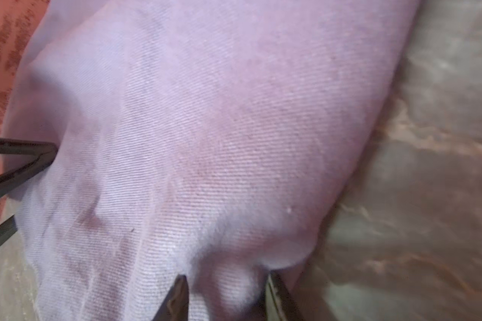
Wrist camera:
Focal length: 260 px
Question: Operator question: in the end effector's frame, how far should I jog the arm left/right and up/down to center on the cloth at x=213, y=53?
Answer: left 0.5 cm, up 7.2 cm

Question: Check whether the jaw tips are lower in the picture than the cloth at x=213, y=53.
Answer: yes

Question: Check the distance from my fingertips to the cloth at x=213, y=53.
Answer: 9.2 cm

